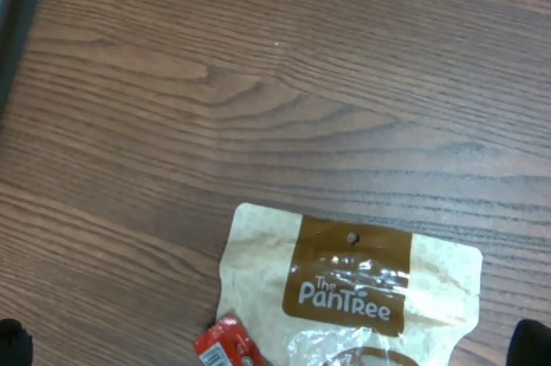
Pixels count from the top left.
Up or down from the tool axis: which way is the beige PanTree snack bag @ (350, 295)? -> Go down.
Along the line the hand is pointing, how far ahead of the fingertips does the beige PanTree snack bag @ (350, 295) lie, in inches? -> Estimated 5.8 in.
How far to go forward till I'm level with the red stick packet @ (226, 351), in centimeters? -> I'd say 13.4 cm.
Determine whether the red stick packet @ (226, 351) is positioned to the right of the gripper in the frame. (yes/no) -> No.
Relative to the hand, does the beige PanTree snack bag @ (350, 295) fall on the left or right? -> My answer: right.
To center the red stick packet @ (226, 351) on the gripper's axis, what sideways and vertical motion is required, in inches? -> It's 0.8 in left and 5.6 in down.
